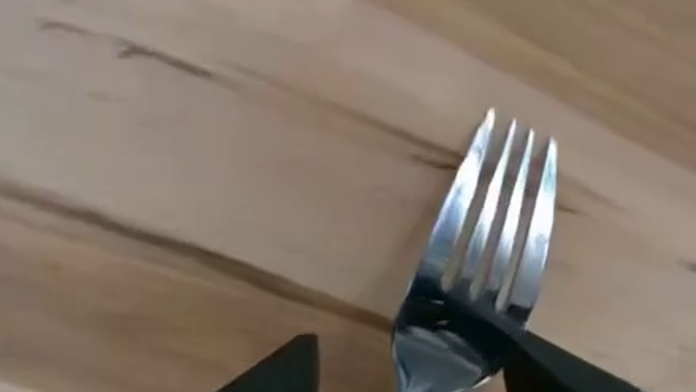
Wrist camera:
1. how far do my fingers have to go to hit the white-handled fork at (482, 234), each way
(in centimeters) Return JSON. Use signs: + is left and down and forward.
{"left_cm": -1.1, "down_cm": -2.8, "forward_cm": -0.5}
